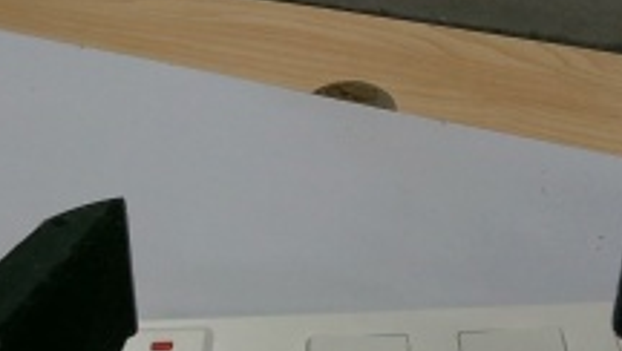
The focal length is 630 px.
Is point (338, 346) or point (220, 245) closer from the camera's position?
point (338, 346)

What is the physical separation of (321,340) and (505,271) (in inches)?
3.12

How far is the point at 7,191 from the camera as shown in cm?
27.7

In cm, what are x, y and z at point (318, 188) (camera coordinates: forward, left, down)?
(25.9, -0.3, 0.5)

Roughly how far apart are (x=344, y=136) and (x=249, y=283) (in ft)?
0.273

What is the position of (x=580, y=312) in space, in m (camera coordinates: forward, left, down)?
(0.182, -0.079, 0.040)

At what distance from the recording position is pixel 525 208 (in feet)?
0.792

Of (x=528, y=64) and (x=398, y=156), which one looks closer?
(x=398, y=156)

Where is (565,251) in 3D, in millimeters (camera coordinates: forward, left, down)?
(226, -93, 28)

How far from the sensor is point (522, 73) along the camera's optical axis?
0.331m

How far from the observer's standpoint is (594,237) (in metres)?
0.228

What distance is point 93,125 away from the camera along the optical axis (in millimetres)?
302

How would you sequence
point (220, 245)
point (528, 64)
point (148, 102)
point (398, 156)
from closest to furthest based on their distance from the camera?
point (220, 245)
point (398, 156)
point (148, 102)
point (528, 64)

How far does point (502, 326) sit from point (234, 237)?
10.9 centimetres

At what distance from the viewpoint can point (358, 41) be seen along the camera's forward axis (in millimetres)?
364

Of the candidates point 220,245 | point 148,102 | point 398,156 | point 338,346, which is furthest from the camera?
point 148,102

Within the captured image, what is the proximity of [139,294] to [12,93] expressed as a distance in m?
0.155

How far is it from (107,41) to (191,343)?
0.845ft

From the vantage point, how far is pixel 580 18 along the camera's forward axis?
1386 millimetres

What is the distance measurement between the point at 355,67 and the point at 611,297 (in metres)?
0.187

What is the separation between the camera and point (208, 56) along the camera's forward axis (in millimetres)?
368

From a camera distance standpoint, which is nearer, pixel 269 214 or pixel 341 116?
pixel 269 214

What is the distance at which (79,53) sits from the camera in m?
0.344
